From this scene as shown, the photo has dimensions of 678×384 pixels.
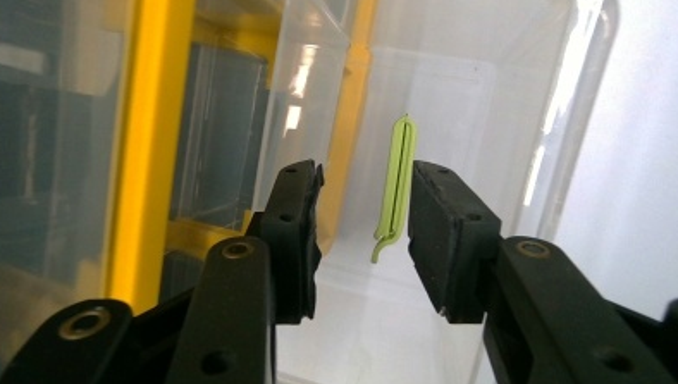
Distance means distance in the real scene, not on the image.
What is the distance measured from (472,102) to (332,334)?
0.721 ft

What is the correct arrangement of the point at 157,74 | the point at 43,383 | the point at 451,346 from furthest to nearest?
the point at 451,346
the point at 157,74
the point at 43,383

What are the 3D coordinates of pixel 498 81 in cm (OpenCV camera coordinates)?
(11.4, -7.9, 26.7)

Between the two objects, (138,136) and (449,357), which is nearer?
(138,136)

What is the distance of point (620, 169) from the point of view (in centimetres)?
25.4

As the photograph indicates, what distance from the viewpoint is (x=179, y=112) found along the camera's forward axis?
0.105m

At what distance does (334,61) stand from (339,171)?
0.083 m

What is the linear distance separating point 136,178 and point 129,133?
12mm

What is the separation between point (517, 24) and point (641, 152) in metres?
0.120

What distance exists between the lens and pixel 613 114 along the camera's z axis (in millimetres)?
251

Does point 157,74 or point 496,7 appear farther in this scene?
point 496,7

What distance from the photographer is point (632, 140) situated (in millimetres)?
250

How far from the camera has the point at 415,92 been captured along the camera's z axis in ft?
0.924

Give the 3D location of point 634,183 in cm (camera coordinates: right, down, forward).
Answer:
(20.1, -0.6, 25.3)

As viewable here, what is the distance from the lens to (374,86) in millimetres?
290

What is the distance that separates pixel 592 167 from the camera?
258mm

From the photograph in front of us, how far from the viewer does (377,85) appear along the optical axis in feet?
0.946

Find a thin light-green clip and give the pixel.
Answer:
(396, 188)
